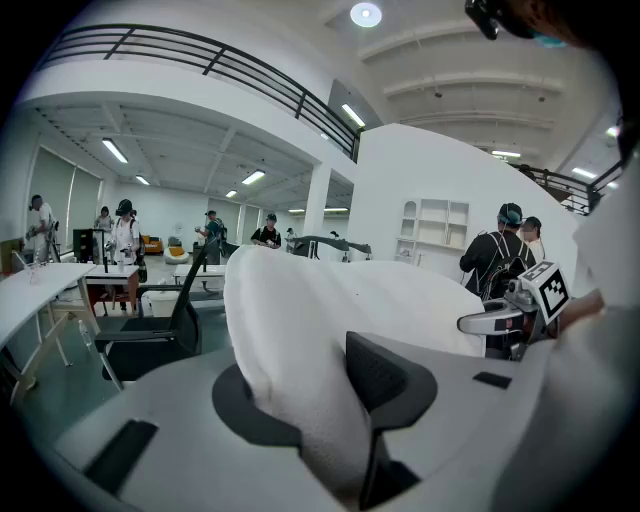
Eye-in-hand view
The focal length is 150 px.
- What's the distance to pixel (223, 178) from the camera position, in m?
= 3.96
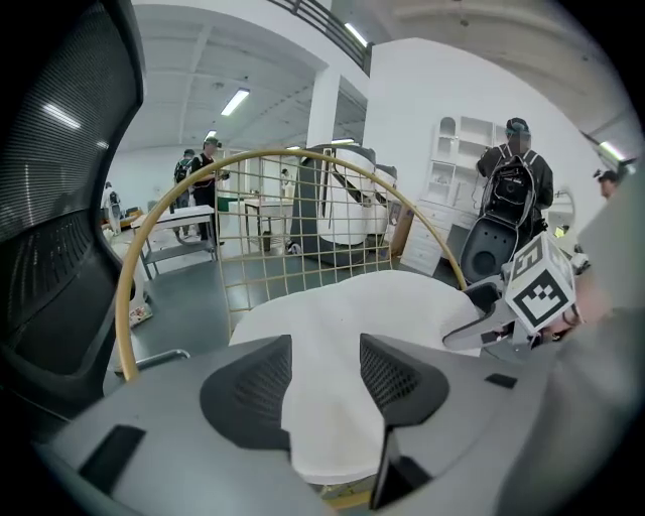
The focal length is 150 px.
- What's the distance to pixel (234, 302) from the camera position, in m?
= 0.88
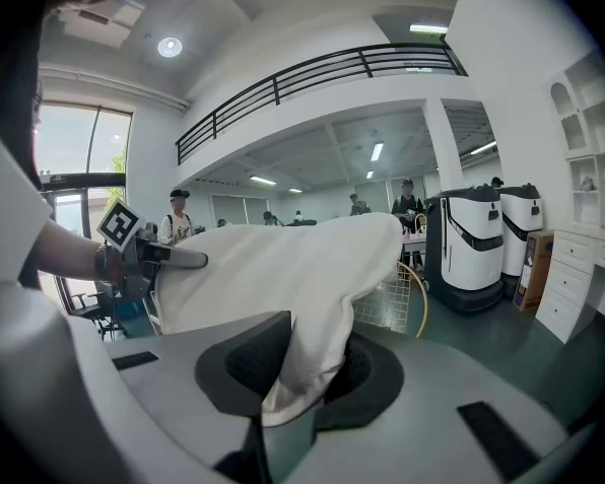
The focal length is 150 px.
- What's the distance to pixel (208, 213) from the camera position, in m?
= 4.32
